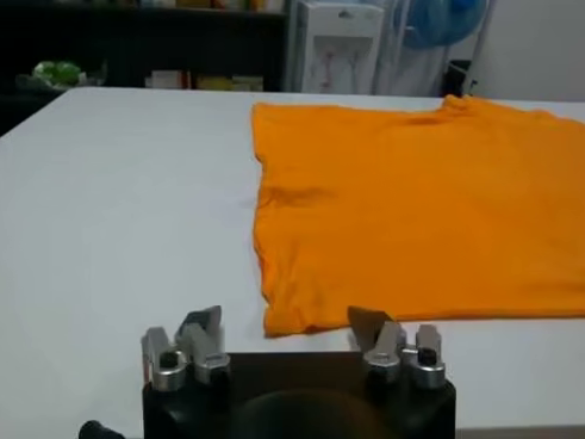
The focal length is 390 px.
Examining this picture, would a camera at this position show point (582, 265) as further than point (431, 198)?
No

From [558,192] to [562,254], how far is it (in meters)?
0.128

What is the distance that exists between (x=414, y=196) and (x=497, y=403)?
0.219 metres

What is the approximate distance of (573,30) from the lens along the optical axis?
78.21 inches

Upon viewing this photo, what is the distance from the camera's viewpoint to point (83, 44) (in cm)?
175.0

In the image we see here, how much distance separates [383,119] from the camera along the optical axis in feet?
1.906

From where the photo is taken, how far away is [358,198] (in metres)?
0.376

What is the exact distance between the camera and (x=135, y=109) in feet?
1.857

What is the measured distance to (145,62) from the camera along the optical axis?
5.957ft

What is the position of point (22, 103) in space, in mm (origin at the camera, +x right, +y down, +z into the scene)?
(-1157, -497, 1591)

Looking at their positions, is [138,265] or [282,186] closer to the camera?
[138,265]

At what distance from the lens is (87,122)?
1.671 ft

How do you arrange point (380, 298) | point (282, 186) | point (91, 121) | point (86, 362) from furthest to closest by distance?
1. point (91, 121)
2. point (282, 186)
3. point (380, 298)
4. point (86, 362)

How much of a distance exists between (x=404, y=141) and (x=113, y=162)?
1.174 feet

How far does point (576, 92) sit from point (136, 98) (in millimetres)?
2375

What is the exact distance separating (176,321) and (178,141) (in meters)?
0.293

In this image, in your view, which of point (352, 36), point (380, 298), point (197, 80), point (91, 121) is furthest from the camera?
point (197, 80)

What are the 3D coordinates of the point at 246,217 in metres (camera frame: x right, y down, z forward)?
(-0.040, -0.002, 0.335)

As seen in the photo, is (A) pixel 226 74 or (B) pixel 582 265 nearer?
(B) pixel 582 265

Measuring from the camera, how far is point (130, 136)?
0.475m

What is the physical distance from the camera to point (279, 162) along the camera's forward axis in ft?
1.416

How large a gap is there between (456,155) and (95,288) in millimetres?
423

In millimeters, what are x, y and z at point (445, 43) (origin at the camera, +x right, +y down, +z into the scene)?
(619, -716, 1637)
